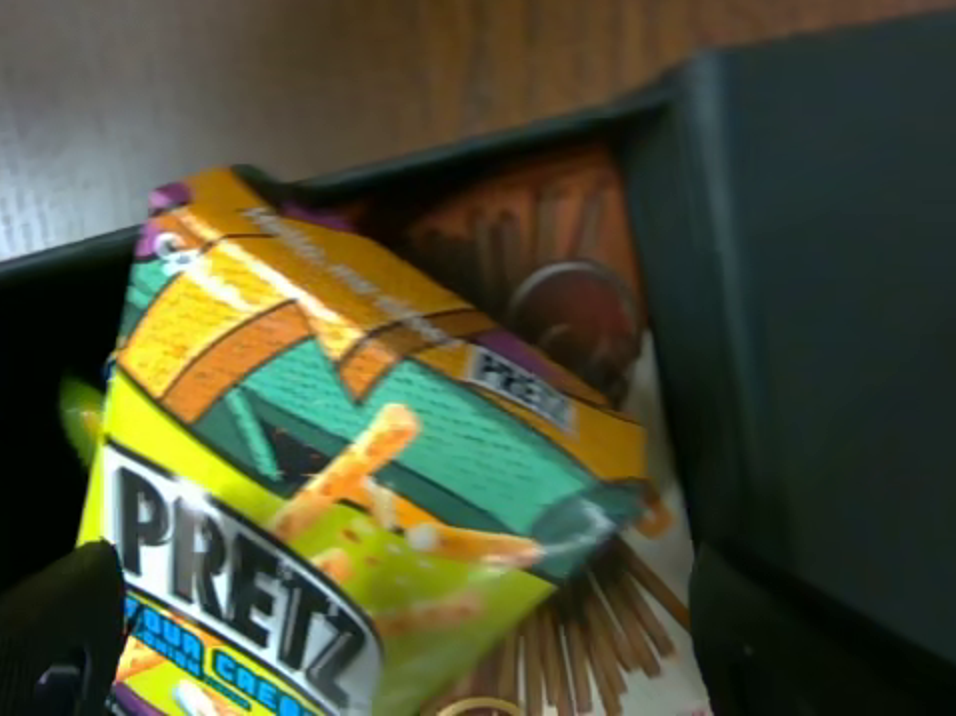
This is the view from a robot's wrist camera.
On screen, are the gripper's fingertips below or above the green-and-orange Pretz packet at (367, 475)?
below
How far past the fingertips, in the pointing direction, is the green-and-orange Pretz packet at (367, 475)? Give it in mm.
approx. 9 millimetres
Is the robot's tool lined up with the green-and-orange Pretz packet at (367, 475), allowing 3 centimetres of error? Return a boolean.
true
